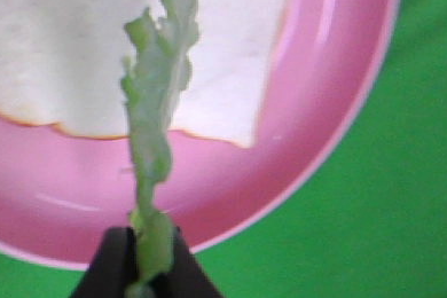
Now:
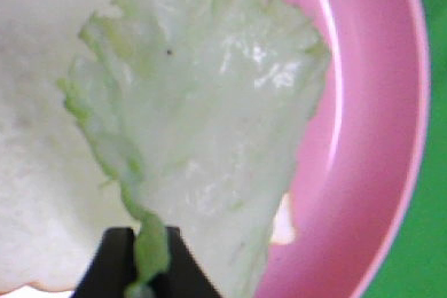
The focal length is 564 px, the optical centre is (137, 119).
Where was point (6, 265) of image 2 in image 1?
[48, 103]
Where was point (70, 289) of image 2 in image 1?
[88, 137]
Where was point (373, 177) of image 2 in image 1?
[322, 114]
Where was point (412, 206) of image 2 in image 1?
[341, 155]
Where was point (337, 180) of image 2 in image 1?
[295, 113]
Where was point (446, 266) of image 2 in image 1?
[354, 210]
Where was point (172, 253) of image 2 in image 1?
on the gripper
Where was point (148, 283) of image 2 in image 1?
on the gripper
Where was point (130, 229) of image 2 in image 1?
on the gripper
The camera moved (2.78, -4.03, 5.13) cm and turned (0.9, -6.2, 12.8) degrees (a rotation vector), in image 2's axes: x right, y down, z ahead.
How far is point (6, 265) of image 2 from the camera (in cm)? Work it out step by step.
Match in image 1: (48, 103)
Lens distortion: small
Without the rotation = (48, 103) rotated by (-0.9, 6.2, -12.8) degrees = (109, 125)
Shift in y = 125 − 265 = -140 px
Pixels from centre = 125 − 119 = 6 px
Depth = (focal length × move down − pixels from centre × move ahead) ÷ shift = (564 × (-4.03) − 6 × 5.13) ÷ (-140) = (-2272.92 − 30.78) ÷ (-140) = -2303.7 ÷ (-140) = 16.5 cm
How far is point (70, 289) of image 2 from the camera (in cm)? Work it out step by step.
Match in image 1: (88, 137)
Lens distortion: small
Without the rotation = (88, 137) rotated by (-0.9, 6.2, -12.8) degrees = (155, 149)
Shift in y = 149 − 289 = -140 px
Pixels from centre = 149 − 119 = 30 px
Depth = (focal length × move down − pixels from centre × move ahead) ÷ shift = (564 × (-4.03) − 30 × 5.13) ÷ (-140) = (-2272.92 − 153.9) ÷ (-140) = -2426.82 ÷ (-140) = 17.3 cm
